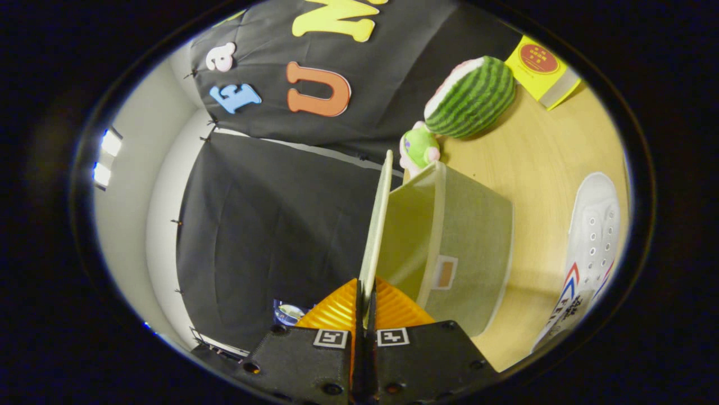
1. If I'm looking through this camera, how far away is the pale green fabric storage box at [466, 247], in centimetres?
~17.1 centimetres
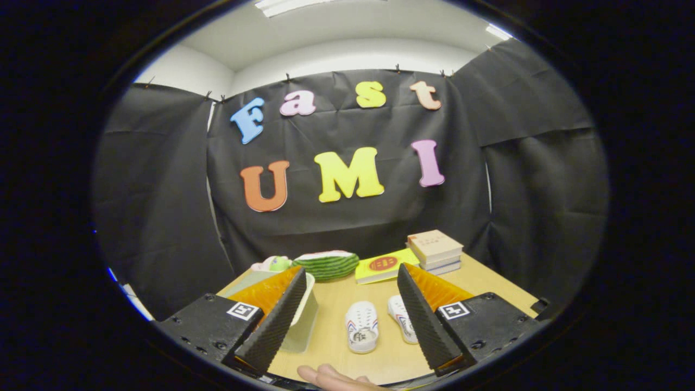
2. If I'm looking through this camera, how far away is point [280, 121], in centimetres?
~99.1 centimetres
